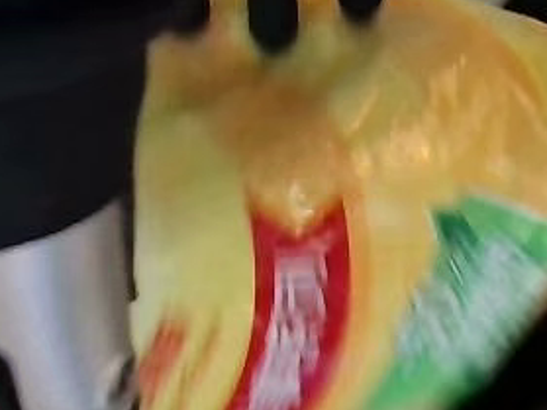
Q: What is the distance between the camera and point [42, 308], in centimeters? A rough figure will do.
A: It's roughly 7 centimeters from the lens.
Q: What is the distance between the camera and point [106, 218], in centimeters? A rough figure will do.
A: It's roughly 7 centimeters from the lens.
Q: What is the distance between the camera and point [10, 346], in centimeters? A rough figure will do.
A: It's roughly 7 centimeters from the lens.
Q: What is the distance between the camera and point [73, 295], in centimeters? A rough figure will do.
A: It's roughly 7 centimeters from the lens.
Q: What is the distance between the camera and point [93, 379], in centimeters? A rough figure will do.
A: It's roughly 8 centimeters from the lens.
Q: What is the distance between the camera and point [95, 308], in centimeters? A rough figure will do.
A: It's roughly 7 centimeters from the lens.
